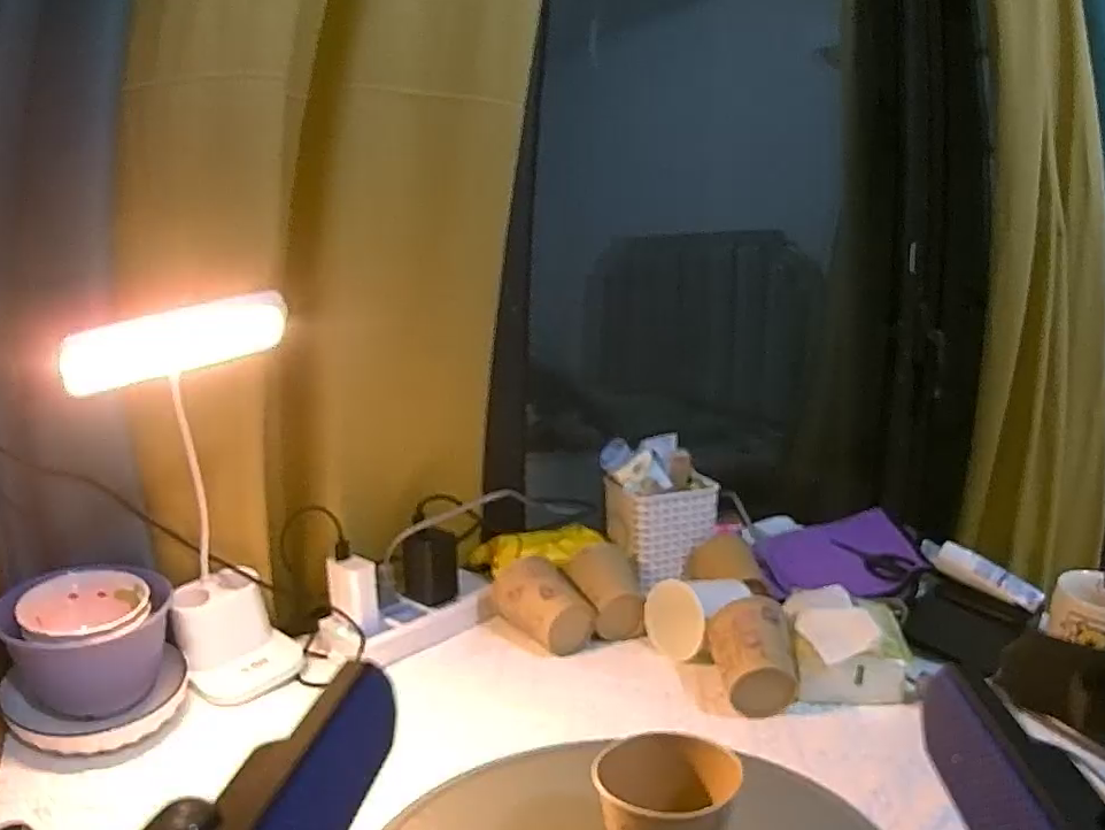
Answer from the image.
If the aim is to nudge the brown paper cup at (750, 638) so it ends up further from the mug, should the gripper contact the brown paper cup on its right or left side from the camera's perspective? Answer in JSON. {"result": "right"}
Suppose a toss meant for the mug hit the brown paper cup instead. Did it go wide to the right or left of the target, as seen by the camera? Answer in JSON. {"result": "left"}
